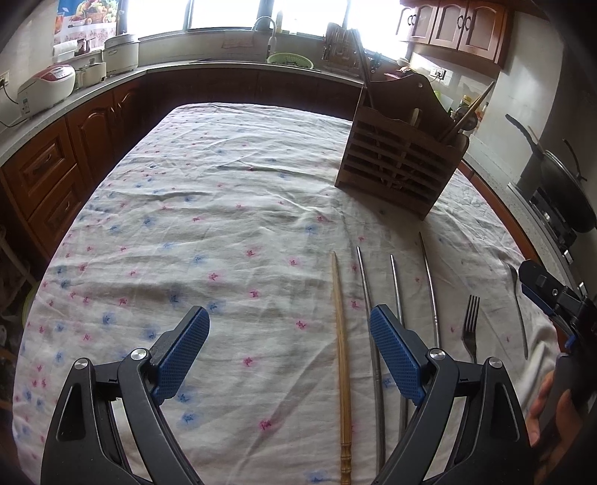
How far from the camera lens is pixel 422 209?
0.908 ft

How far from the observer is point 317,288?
186 millimetres

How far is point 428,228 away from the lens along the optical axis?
0.275 m

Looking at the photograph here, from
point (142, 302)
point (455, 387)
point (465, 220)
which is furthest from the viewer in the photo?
point (465, 220)

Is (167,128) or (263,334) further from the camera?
(167,128)

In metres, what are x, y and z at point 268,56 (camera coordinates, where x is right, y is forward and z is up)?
(-0.130, 1.225, 1.334)

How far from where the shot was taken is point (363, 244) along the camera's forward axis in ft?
0.754

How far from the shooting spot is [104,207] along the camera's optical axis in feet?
0.668

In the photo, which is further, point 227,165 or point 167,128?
point 167,128

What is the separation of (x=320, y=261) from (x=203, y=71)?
4.462ft

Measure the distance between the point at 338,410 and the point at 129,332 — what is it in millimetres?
158

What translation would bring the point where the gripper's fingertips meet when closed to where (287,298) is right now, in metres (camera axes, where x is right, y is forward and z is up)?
(0.000, 0.045, -0.006)

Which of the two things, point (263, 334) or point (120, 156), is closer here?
point (263, 334)

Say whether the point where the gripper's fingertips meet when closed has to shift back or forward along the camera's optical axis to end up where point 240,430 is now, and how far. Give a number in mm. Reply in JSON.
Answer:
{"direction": "back", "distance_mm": 25}

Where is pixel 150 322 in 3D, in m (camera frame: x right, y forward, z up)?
(-0.100, 0.141, -0.057)

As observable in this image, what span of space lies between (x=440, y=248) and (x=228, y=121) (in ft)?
1.400

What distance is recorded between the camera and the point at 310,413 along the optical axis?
0.120 m

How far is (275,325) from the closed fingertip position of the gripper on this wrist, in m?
0.038

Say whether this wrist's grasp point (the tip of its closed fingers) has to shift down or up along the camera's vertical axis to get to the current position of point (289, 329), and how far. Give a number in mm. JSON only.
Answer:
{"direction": "down", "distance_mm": 27}

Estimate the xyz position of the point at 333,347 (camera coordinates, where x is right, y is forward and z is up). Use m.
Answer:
(0.034, 0.154, -0.075)

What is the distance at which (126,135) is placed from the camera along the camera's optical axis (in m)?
0.949

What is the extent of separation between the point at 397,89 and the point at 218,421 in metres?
0.386

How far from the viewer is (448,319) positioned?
0.182 m

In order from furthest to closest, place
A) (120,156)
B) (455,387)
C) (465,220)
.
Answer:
(120,156) > (465,220) > (455,387)

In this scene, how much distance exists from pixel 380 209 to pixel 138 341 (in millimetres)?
294

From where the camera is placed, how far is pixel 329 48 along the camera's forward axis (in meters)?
1.160

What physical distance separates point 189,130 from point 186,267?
0.302 metres
